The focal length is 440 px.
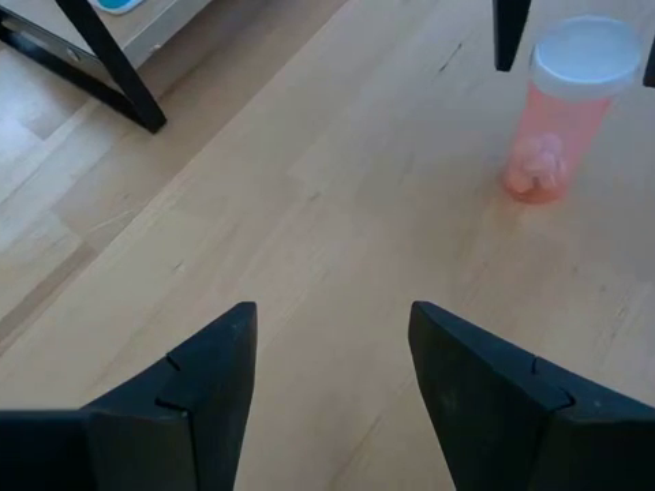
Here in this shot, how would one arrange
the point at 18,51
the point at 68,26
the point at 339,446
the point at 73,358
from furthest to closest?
the point at 18,51 > the point at 68,26 > the point at 73,358 > the point at 339,446

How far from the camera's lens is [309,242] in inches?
7.48

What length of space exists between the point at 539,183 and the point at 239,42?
0.187m

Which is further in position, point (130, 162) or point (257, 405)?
point (130, 162)

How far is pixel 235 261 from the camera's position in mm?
190

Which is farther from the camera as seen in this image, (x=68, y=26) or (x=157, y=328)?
(x=68, y=26)

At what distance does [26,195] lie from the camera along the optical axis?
0.227 m

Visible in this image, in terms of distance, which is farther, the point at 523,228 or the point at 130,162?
the point at 130,162

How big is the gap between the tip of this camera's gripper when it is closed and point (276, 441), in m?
0.068

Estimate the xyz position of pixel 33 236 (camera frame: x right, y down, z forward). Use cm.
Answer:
(-15.0, -0.5, 21.2)

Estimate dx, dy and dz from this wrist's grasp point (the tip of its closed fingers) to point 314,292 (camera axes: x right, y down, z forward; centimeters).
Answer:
(-0.6, -0.1, 6.8)

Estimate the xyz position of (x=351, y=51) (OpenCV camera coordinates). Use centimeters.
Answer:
(1.2, -10.7, 24.4)

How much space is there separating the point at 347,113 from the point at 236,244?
8.7cm

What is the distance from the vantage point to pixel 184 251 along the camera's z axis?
0.196 m

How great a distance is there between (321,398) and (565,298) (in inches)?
3.73

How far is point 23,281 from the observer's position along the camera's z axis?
0.656 ft

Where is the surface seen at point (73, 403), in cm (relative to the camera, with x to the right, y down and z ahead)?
(-10.2, 6.4, 16.8)

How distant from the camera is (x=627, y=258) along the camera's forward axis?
169mm

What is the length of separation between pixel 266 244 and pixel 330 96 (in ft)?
0.296

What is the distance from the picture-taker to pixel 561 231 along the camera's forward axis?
0.178 metres

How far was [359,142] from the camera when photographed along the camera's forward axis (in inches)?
8.35

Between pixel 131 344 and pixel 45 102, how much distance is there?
0.607 feet

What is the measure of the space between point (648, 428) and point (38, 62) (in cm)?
36.2

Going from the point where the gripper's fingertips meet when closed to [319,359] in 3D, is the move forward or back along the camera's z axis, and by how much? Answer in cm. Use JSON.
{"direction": "forward", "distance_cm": 5.5}

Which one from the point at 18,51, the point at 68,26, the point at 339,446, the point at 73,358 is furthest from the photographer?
the point at 18,51

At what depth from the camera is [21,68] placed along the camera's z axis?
28.7 cm

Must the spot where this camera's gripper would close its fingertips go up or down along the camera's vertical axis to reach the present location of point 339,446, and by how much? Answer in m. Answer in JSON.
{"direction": "down", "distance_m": 0.049}
